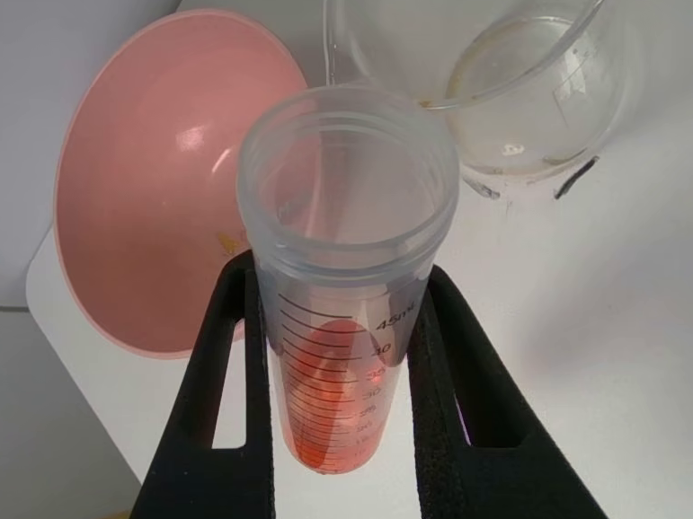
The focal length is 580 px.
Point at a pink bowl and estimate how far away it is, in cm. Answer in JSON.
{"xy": [148, 224], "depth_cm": 31.3}
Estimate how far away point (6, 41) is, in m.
0.301
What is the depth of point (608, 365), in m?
0.224
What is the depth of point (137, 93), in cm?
28.7
